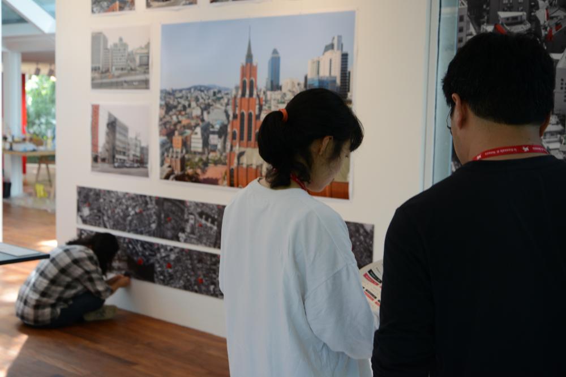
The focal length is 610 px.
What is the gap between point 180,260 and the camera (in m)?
4.63

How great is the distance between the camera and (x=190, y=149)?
4465 mm

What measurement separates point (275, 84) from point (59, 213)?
8.34 ft

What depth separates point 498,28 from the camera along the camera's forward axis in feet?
10.1

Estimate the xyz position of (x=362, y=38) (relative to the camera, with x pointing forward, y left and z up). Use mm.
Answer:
(3621, -473, 894)

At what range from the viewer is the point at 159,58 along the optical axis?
15.0 ft

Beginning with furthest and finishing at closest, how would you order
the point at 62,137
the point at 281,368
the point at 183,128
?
the point at 62,137
the point at 183,128
the point at 281,368

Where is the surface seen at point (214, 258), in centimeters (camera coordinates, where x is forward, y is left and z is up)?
(445, 50, -51)

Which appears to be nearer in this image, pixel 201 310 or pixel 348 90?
pixel 348 90

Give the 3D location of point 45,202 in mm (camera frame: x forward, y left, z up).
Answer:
(10766, 4200, -245)

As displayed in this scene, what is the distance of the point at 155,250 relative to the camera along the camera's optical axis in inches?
188

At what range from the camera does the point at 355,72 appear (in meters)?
3.66

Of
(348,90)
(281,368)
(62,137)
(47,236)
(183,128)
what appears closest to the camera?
(281,368)

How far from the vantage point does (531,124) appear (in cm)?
109

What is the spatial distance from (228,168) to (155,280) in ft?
3.95

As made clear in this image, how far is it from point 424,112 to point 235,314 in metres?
2.14

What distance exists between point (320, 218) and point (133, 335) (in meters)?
3.34

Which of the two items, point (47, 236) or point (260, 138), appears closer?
point (260, 138)

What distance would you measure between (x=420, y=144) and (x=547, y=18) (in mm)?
922

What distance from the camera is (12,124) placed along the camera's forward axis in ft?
39.9

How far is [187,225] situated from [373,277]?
112 inches

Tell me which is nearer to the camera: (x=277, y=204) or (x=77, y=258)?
(x=277, y=204)

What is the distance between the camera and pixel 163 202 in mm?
4676
